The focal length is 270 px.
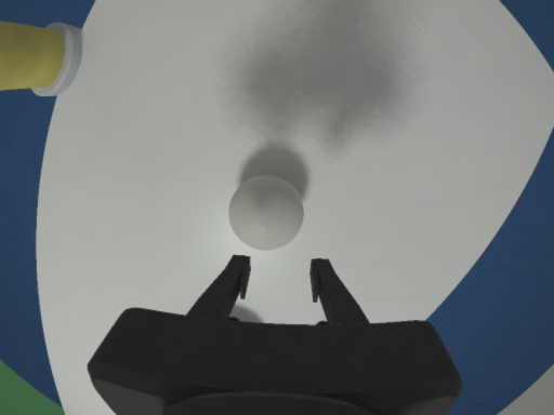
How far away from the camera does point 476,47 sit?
20.1 cm

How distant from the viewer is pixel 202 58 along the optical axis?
0.724 feet

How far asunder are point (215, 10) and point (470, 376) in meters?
2.731

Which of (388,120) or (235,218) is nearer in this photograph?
(235,218)

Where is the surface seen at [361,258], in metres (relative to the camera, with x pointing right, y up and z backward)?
(0.097, -0.058, -0.292)

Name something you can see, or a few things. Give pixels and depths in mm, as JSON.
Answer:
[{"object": "ball", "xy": [266, 212], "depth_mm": 205}]

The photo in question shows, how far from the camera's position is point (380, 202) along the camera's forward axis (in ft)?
0.878

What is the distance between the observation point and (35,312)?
1409 millimetres

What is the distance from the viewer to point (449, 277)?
11.90 inches

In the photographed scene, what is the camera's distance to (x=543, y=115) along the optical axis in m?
0.217

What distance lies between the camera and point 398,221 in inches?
10.81

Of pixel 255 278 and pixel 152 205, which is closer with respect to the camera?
pixel 152 205

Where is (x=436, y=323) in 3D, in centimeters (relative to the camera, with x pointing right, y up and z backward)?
(93.7, -68.3, -128.6)

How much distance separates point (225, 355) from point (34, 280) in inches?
83.00

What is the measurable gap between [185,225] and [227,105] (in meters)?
0.135

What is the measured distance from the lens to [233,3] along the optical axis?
0.658 ft

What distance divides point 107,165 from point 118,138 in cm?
3.5

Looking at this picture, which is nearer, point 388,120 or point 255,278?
point 388,120
